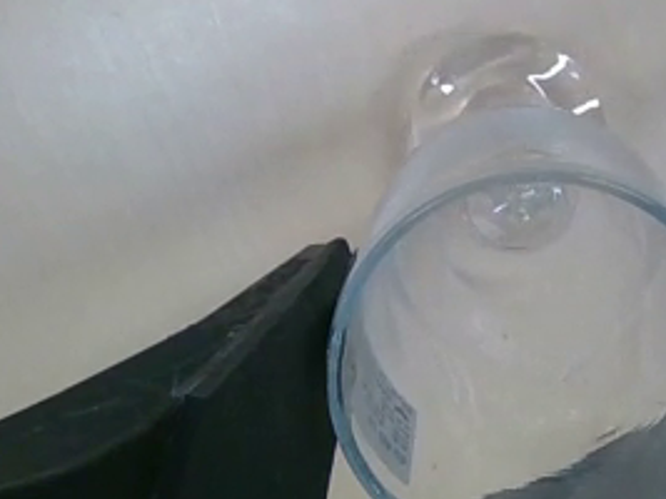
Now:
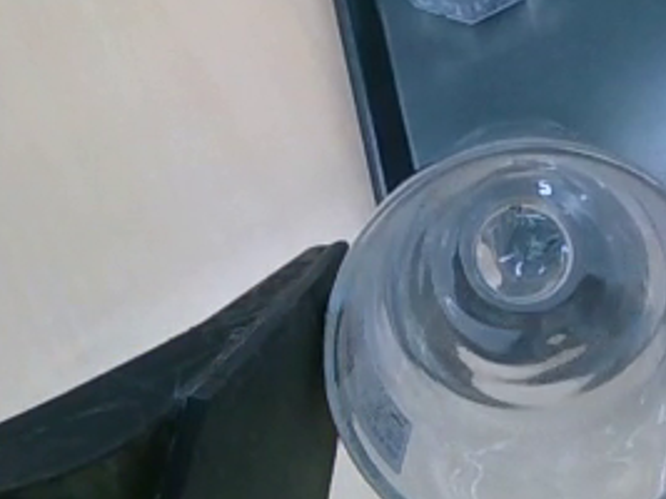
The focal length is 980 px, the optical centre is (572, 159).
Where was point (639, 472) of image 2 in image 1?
moved
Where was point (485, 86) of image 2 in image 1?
out of view
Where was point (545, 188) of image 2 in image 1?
moved
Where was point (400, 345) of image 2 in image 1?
moved
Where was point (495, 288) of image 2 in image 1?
moved
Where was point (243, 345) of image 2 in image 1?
on the gripper
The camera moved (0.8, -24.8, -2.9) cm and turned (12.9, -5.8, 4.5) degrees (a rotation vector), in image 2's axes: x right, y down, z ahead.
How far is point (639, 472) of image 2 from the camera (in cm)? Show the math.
In image 1: it moved, so can't triangulate
Depth ≈ 12.5 cm
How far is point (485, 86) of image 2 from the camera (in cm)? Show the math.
In image 1: out of view, so can't triangulate
Depth ≈ 41.8 cm
